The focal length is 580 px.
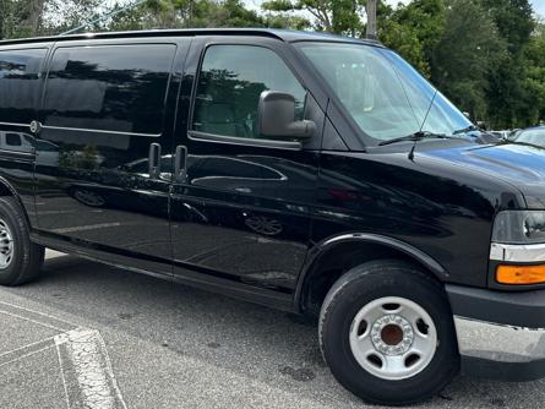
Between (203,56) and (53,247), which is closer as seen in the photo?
(203,56)

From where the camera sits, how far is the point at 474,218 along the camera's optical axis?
2.80 meters

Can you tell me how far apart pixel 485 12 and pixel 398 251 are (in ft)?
125

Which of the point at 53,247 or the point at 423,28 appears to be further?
the point at 423,28

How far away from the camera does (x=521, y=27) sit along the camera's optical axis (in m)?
40.9

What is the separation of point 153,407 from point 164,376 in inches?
14.5

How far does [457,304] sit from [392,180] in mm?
698

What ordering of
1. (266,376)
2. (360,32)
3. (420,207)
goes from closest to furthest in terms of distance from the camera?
1. (420,207)
2. (266,376)
3. (360,32)

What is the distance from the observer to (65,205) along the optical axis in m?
4.60

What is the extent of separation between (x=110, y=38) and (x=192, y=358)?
8.06ft

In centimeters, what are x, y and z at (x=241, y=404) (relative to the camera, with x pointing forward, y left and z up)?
(318, 17, -110)

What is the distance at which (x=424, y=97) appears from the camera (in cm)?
393

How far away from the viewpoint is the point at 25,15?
21753mm

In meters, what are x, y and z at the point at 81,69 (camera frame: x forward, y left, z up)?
(4.46, 1.48, 1.05)

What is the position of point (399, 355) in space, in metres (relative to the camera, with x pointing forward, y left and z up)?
(3.14, -0.69, -0.82)

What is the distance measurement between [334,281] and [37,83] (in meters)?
2.99

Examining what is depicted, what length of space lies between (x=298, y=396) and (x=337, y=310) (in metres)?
0.55

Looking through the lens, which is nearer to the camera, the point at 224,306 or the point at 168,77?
the point at 168,77

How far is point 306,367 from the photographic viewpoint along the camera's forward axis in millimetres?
3646

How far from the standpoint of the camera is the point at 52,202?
4694 mm

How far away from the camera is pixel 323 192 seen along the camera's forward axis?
3.24 m

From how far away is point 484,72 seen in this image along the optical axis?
37519 millimetres

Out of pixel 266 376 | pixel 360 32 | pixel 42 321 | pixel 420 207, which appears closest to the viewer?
pixel 420 207
